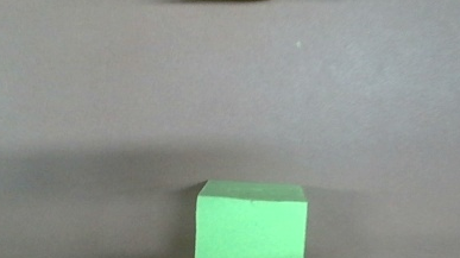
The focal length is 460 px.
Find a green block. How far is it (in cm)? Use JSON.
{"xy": [252, 243], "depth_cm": 25.4}
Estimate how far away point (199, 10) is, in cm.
28.8
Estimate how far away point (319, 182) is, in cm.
30.1
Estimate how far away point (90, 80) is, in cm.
28.7
